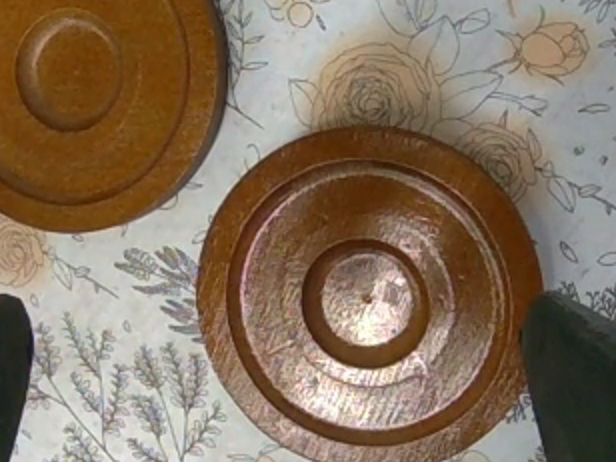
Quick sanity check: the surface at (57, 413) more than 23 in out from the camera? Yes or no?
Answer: no
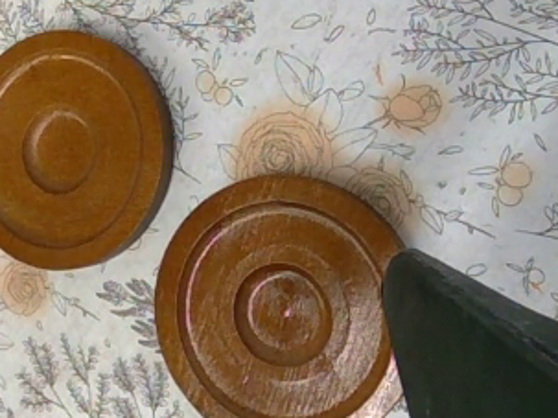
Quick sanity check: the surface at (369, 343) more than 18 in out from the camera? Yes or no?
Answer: no
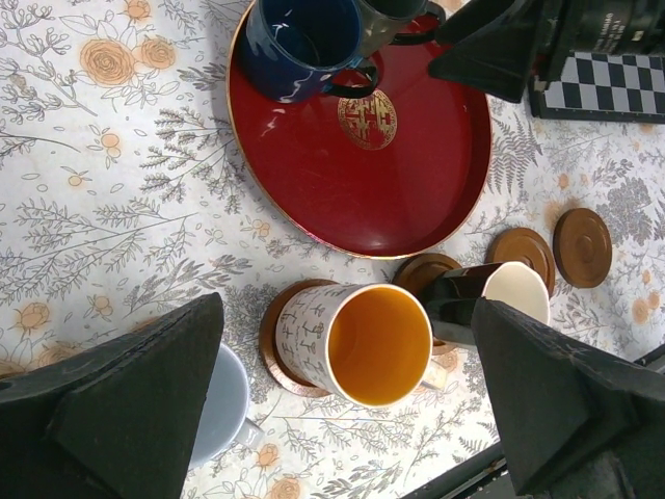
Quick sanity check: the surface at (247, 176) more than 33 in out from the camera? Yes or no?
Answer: no
